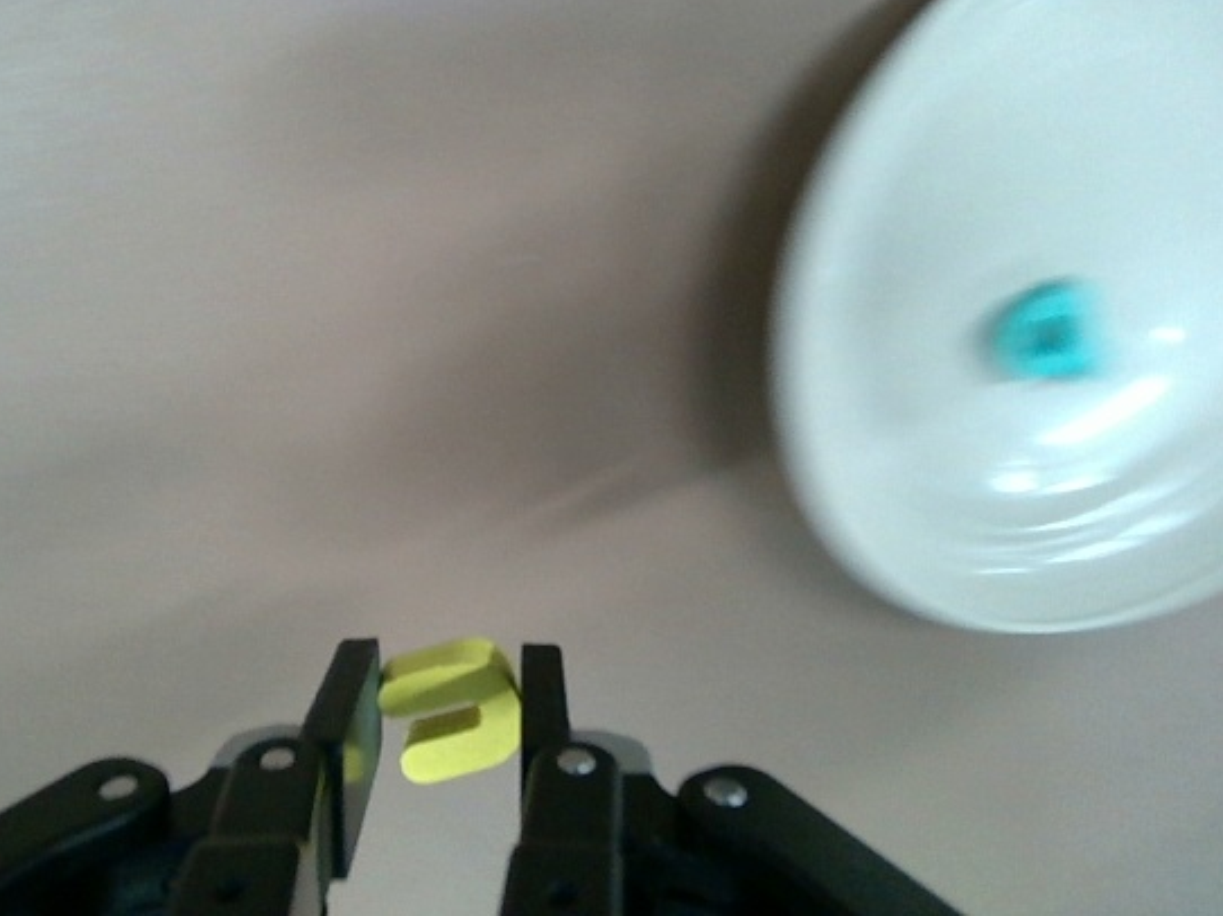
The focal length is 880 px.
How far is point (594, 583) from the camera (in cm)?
25.0
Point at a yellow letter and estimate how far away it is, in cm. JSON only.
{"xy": [452, 711], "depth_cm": 14.5}
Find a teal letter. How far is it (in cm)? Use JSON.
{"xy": [1039, 328], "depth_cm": 23.1}
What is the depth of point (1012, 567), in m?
0.255
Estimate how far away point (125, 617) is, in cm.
23.2
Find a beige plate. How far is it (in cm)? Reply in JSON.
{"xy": [910, 265], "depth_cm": 22.4}
